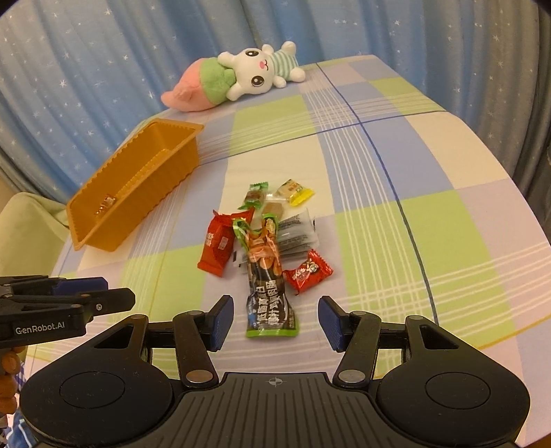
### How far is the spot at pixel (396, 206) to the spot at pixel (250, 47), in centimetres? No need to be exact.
About 66 centimetres

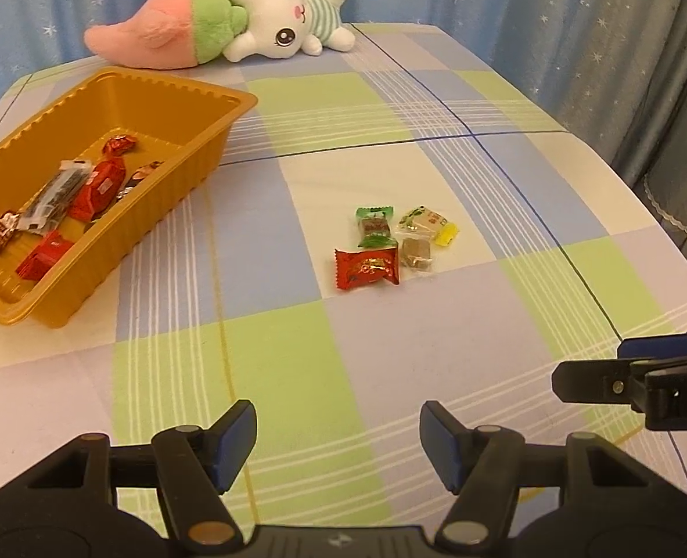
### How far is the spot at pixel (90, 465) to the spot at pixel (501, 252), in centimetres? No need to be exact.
About 33 centimetres

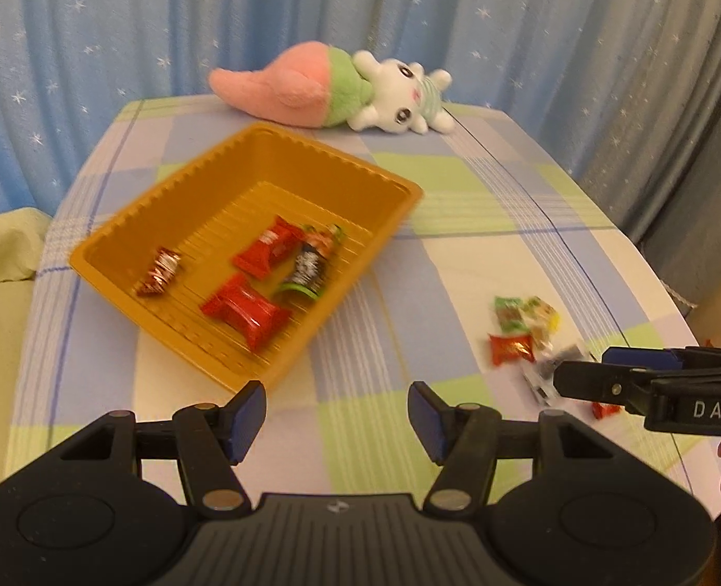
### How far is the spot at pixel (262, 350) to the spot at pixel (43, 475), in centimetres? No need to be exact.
About 25 centimetres

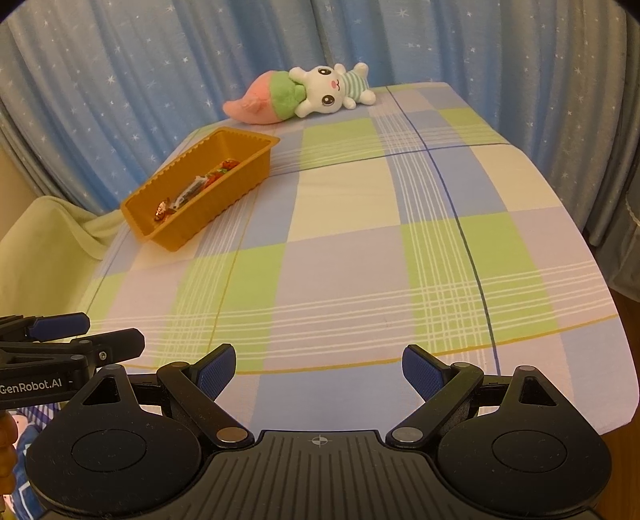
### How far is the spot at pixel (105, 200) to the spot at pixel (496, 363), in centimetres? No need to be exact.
About 154 centimetres

